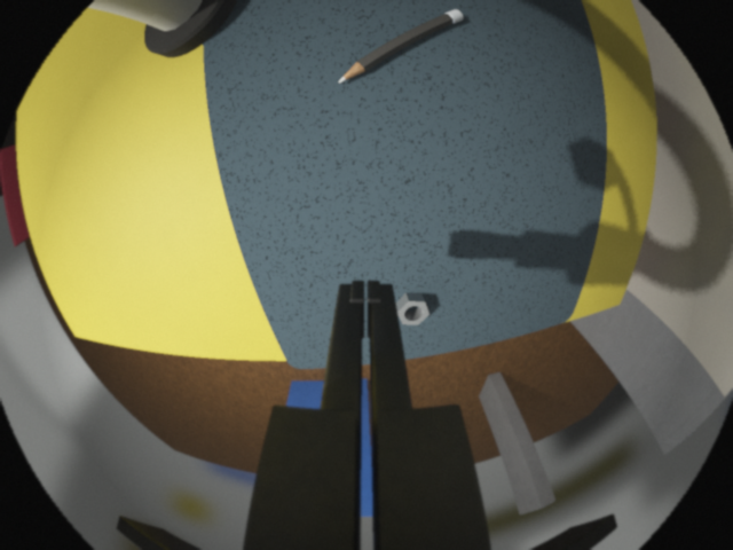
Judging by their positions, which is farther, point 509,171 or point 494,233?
point 494,233

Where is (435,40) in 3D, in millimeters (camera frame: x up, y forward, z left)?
(170, 110, -50)

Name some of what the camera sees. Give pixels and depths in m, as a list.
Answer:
- pencil [402, 42]: 0.106 m
- nut [415, 314]: 0.217 m

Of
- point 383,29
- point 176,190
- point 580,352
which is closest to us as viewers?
point 383,29

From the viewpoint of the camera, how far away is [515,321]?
0.238m

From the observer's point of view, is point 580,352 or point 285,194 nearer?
point 285,194

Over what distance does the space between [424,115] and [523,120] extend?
88mm

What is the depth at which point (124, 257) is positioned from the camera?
0.178 meters

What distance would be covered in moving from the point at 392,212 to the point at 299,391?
148.6 cm

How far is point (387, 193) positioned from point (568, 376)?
2.900 meters

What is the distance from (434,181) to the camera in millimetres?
165

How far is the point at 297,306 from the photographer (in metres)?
0.215

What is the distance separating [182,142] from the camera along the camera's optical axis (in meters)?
0.135

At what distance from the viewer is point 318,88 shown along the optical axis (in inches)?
5.09

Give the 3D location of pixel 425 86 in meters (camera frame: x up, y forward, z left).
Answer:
(0.133, 0.130, -0.042)

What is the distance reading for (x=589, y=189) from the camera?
6.39 inches

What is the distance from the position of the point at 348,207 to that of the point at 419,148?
0.069m

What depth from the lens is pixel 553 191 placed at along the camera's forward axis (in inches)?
6.55
